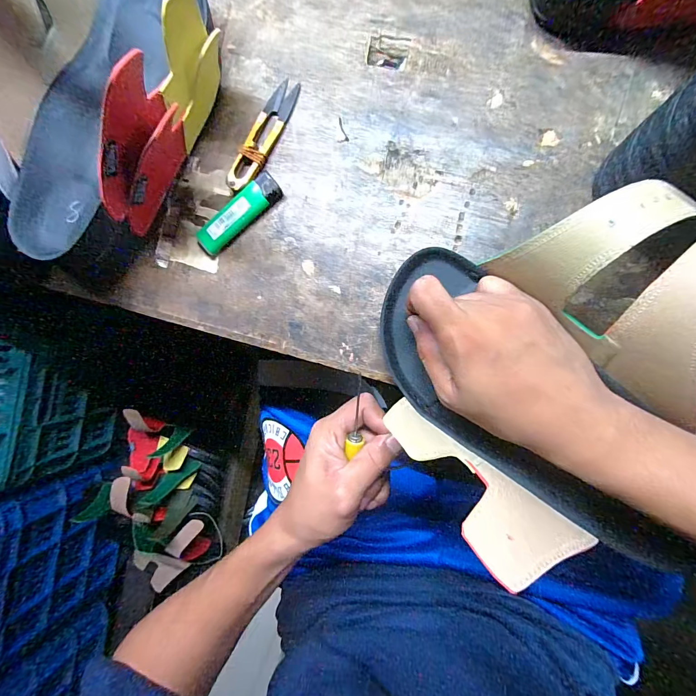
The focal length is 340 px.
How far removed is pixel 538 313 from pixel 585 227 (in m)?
0.052

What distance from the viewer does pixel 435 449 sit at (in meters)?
0.221

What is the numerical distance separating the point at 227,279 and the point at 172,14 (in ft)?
0.563

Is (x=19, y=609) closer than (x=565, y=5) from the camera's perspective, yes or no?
No

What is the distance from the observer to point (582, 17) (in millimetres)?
242

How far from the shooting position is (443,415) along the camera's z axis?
25.5 centimetres

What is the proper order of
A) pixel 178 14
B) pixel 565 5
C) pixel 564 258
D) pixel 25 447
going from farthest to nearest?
pixel 25 447, pixel 565 5, pixel 178 14, pixel 564 258

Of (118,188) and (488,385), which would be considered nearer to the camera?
(488,385)

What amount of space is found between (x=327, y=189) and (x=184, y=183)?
12.8 cm

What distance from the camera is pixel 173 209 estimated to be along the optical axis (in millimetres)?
303

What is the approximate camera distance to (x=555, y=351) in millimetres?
204

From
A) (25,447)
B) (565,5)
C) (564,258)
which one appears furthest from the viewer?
(25,447)

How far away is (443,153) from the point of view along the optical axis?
26.7 cm

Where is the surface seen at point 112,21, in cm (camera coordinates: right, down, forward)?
(-18.7, -25.9, 26.9)

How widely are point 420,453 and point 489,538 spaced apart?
0.058 metres

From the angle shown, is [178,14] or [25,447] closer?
[178,14]

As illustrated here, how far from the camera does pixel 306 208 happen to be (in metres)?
0.284

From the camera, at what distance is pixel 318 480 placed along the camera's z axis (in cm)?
25.0

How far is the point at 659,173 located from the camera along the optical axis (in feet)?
0.618

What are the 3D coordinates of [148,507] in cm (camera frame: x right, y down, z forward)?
(-39.7, 31.8, 67.5)

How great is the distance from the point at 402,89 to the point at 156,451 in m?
0.746

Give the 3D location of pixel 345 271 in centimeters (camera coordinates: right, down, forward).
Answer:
(-0.2, -6.3, 27.9)

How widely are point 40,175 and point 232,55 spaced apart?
7.28 inches
